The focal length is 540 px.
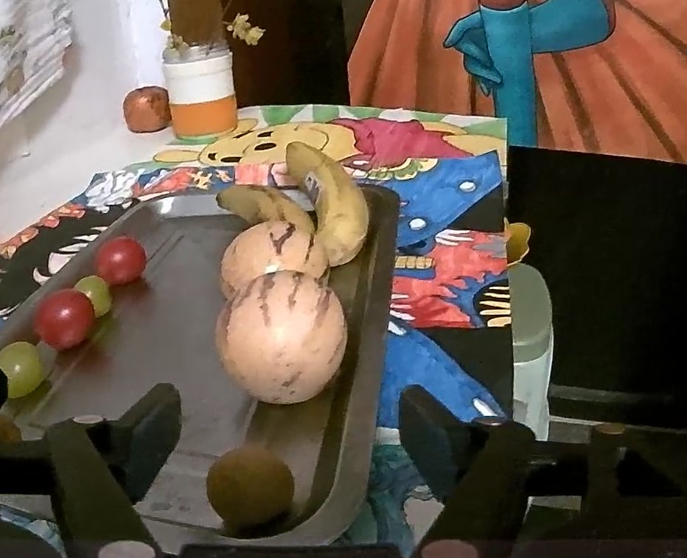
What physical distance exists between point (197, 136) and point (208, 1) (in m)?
0.189

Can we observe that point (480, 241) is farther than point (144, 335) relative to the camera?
Yes

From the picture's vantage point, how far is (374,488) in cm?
18.1

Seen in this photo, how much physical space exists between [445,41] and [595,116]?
0.254 m

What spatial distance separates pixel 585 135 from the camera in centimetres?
77.2

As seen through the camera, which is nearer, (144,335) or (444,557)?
(444,557)

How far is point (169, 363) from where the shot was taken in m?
0.254

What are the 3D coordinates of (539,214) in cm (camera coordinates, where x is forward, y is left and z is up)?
(86.3, -32.2, 10.2)

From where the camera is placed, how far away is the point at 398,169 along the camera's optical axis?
1.348 feet

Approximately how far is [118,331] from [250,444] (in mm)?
119

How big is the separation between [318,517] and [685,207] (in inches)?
33.71

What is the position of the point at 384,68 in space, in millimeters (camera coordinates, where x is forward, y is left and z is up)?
(823, -69, 328)

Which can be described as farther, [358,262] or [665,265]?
[665,265]

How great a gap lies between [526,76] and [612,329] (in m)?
0.475

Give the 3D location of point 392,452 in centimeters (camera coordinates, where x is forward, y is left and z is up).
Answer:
(19.5, -1.9, -6.3)

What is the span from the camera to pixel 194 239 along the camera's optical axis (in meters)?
0.372

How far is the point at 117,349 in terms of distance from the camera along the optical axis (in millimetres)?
265

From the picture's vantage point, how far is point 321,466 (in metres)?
0.191

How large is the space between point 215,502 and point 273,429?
50 millimetres

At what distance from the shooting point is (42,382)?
9.41 inches

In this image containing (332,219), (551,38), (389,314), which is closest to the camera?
(389,314)

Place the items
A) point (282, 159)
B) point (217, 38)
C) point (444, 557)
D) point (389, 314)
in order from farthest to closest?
point (217, 38) → point (282, 159) → point (389, 314) → point (444, 557)

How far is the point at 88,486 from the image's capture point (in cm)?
6.6
